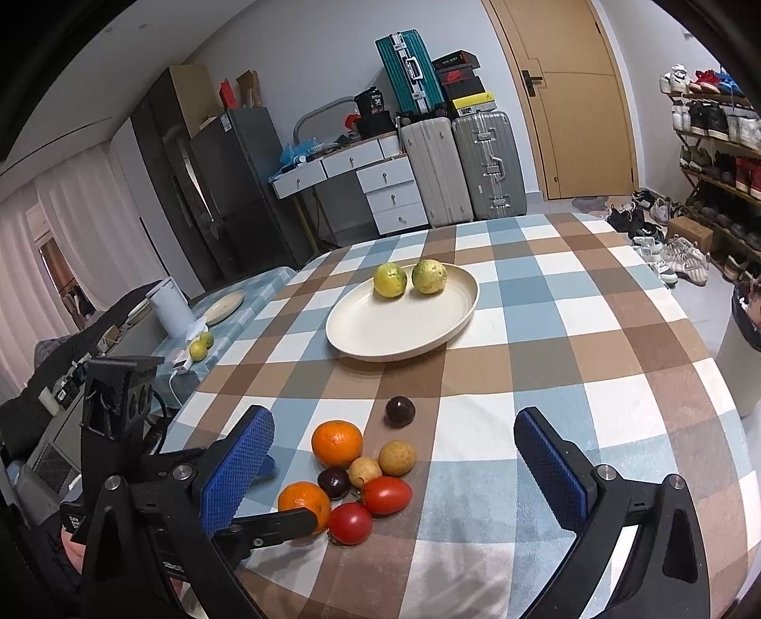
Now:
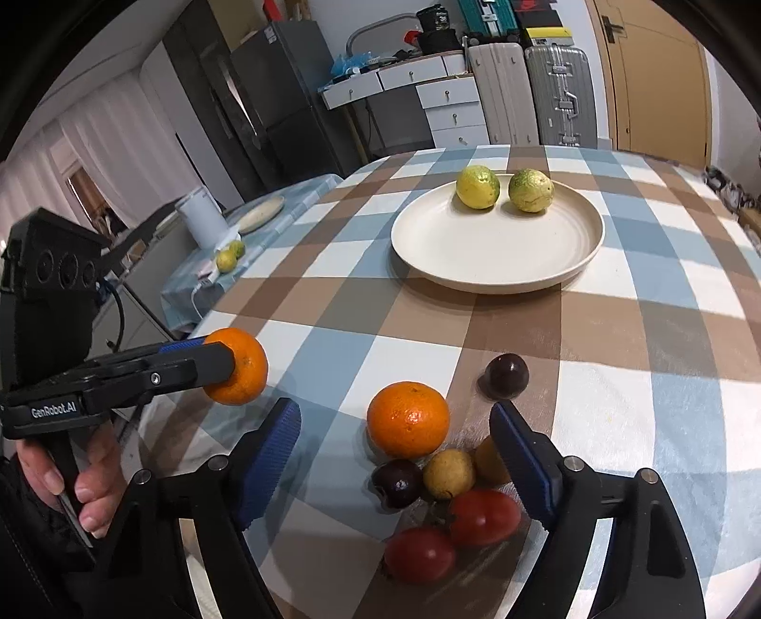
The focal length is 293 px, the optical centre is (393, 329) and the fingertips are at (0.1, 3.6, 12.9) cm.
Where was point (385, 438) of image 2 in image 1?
[321, 453]
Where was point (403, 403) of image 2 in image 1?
[329, 429]
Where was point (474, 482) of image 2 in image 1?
[380, 475]
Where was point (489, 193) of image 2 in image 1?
[397, 284]
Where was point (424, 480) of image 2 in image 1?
[348, 476]
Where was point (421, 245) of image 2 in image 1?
[347, 333]
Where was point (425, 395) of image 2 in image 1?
[343, 425]
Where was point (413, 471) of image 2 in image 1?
[342, 473]
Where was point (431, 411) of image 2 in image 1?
[347, 433]
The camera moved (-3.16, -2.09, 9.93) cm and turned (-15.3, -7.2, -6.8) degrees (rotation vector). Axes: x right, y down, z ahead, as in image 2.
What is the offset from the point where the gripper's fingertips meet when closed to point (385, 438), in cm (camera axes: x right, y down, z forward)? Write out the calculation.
Match in image 1: (321, 453)
Lens distortion: too large to triangulate
Depth by eye ≈ 13.2 cm
Right of the camera ≈ -0.4 cm
Down from the camera ≈ 5.2 cm
Offset = (right, down, depth) - fingertips = (-0.4, 5.2, 13.2) - (0.1, 3.6, 12.9) = (-0.5, 1.6, 0.3) cm
Between the fingers? maybe
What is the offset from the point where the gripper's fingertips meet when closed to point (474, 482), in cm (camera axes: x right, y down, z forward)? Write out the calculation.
Match in image 1: (380, 475)
Lens distortion: significant, but it mostly cancels in the depth
Without the rotation = (380, 475) rotated by (15.3, 7.2, 6.8) degrees = (405, 387)
Disparity in y = 387 - 482 = -95 px
Pixels from centre = 387 - 329 = 58 px
Depth = (focal length · move down - pixels from centre · move ahead) / disparity = (293 · (-2.09) - 58 · 9.93) / (-95) = (-612.37 - 575.94) / (-95) = -1188.31 / (-95) = 12.5 cm
Right of the camera ≈ 3.9 cm
Down from the camera ≈ 7.4 cm
Offset = (right, down, depth) - fingertips = (3.9, 7.4, 12.5) - (0.1, 3.6, 12.9) = (3.8, 3.8, -0.4) cm
Between the fingers? no
